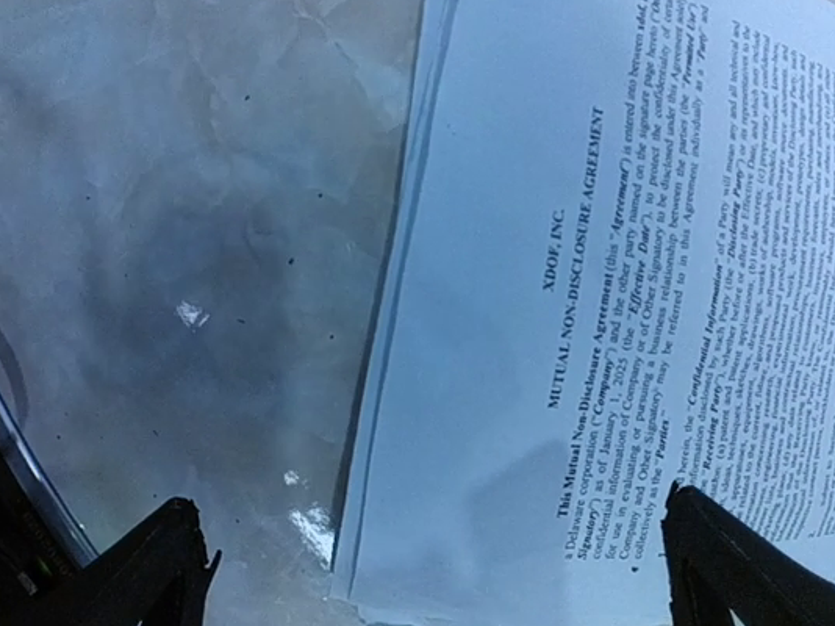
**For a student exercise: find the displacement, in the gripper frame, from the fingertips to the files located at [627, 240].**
2.0 inches to the right, 1.2 inches up, 2.5 inches forward

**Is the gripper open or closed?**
The gripper is open, with its black fingers spread wide apart.

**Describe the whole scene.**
Printed papers lie sideways on a shiny, mottled grey surface with small dark specks and bright reflections. Black gripper fingers show at the bottom corners, and a dark object with a shiny straight edge is partly in view at the lower left. The whole picture has a bluish tint.

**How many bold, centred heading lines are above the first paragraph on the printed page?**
Two heading lines

